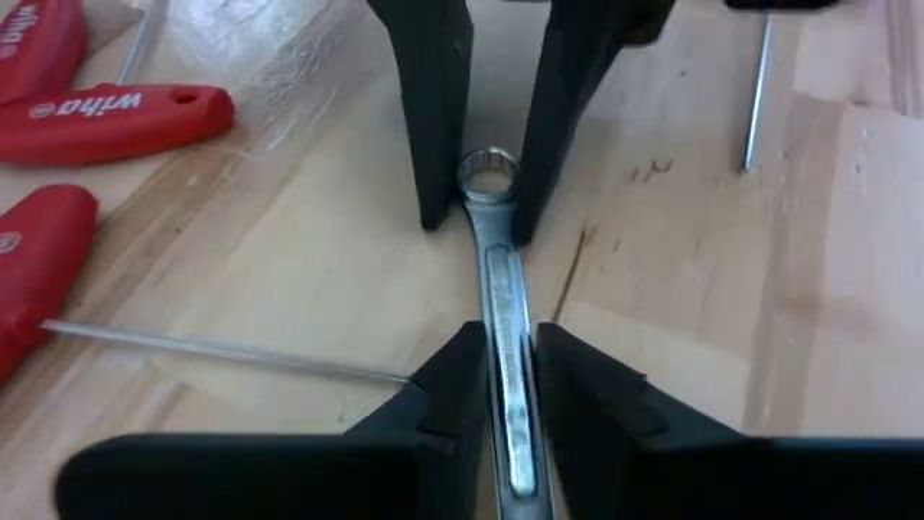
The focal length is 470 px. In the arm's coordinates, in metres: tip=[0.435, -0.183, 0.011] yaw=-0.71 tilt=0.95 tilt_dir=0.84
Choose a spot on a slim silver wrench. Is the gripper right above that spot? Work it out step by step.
Slim silver wrench: at (500, 312)
Spot straight below the gripper: (509, 347)
Error right in the image ~ -0.002 m
Error up in the image ~ 0.010 m
Image right, in the arm's axes = (cos(yaw), sin(yaw)) = (cos(-0.71), sin(-0.71)) = (0.758, -0.652)
Image up, in the arm's axes = (-sin(yaw), cos(yaw)) = (0.652, 0.758)
Move = error right * image right + error up * image up = -0.002 * (0.758, -0.652) + 0.010 * (0.652, 0.758) = (0.005, 0.009) m
New position = tip + move = (0.435, -0.183) + (0.005, 0.009) = (0.440, -0.174) m
Distance to move = sqrt(0.005**2 + 0.009**2) = 0.010 m
Lined up (within 0.02 m)? 0.010 < 0.02, so yes
